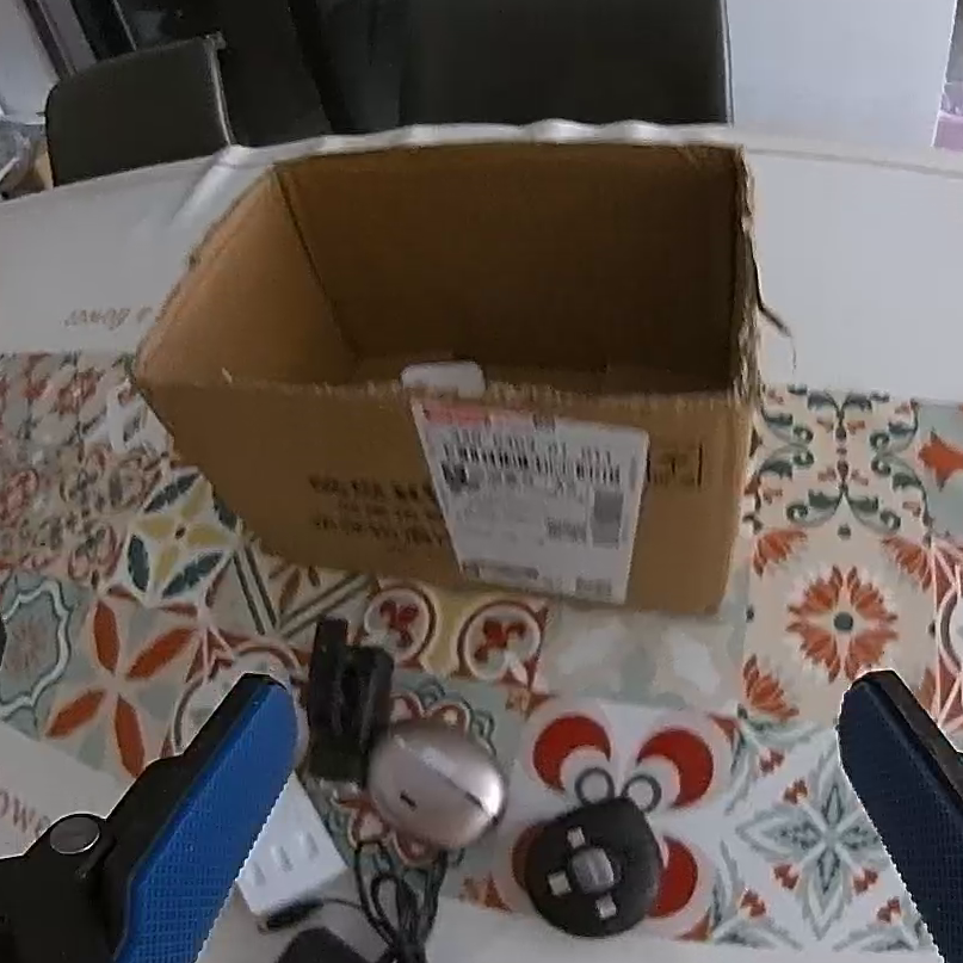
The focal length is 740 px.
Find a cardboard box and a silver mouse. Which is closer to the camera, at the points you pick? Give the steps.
Cardboard box: at (592, 275), depth ≈ 34.2 cm
Silver mouse: at (433, 782), depth ≈ 26.9 cm
Depths: 26.9 < 34.2
Closer to the camera: silver mouse
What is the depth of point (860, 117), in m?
1.278
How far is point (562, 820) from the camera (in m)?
0.262
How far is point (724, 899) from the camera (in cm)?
25.6
